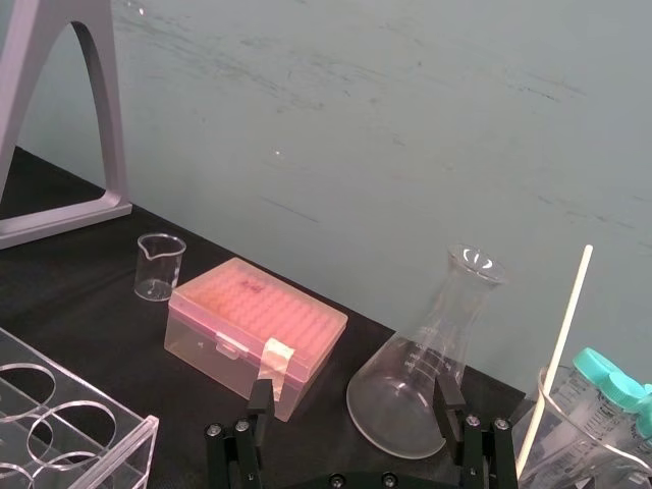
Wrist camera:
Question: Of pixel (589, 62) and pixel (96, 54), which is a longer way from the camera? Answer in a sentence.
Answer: Pixel (589, 62) is further away.

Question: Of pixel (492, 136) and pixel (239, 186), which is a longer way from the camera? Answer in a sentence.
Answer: Pixel (239, 186) is further away.

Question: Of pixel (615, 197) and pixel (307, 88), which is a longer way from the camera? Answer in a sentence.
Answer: Pixel (307, 88) is further away.

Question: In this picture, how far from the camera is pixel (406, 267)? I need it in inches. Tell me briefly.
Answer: Close to 27.0 inches.

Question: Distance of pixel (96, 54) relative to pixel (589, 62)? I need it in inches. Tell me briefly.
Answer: Best guess: 22.5 inches.

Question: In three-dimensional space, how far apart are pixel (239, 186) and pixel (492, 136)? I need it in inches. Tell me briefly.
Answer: Best guess: 17.1 inches.

